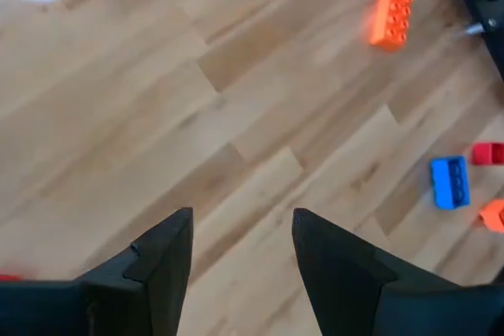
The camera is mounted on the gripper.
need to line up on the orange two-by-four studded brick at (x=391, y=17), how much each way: right 0.189 m; up 0.105 m
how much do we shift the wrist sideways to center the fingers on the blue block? right 0.277 m
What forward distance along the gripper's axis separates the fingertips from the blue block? approx. 0.262 m
